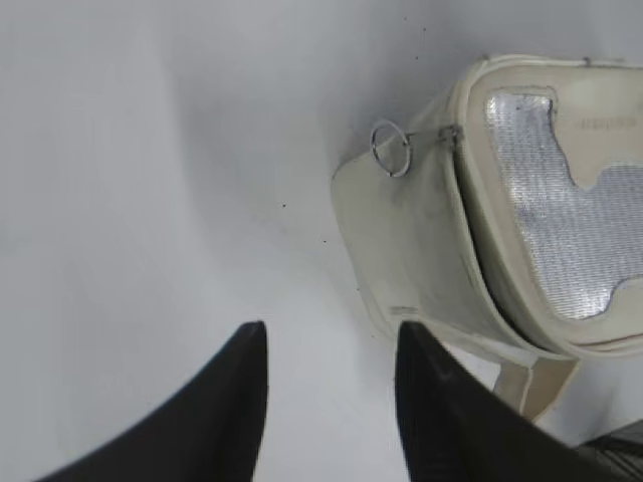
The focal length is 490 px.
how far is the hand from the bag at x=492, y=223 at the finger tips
Estimated at 4.8 inches.
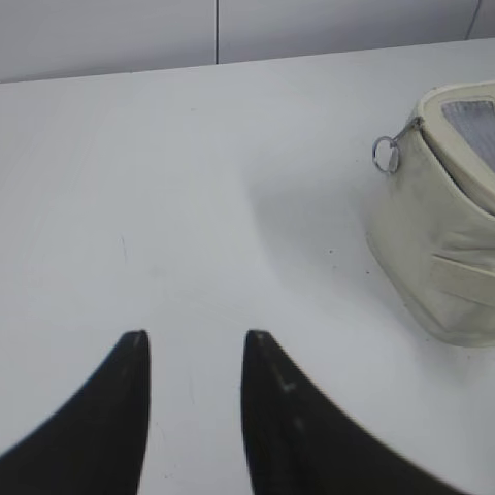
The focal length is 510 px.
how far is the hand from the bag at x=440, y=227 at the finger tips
Estimated at 11.2 inches.
